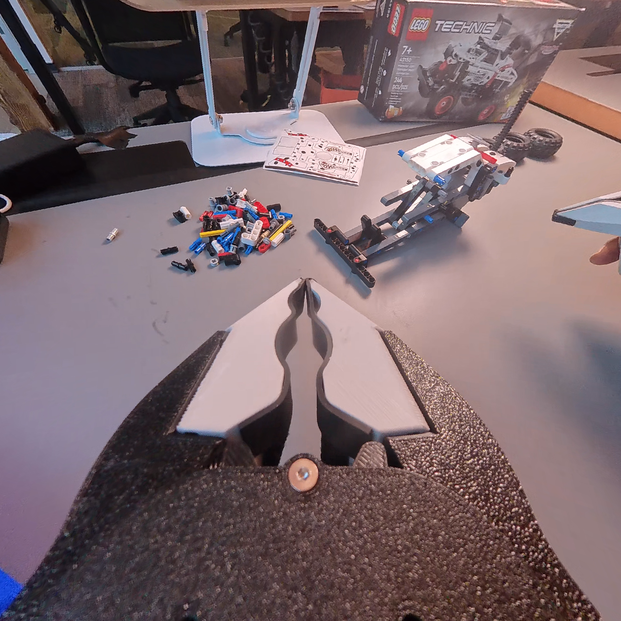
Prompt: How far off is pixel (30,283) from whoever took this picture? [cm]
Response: 23.4 centimeters.

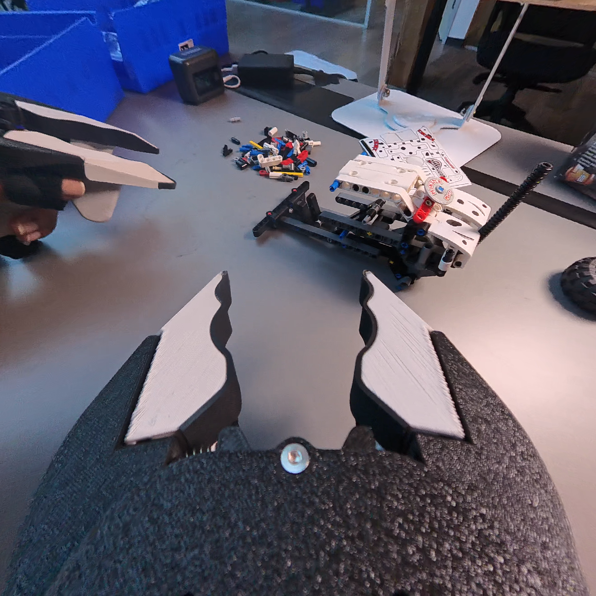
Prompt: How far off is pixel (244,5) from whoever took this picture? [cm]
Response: 366.0 centimeters.

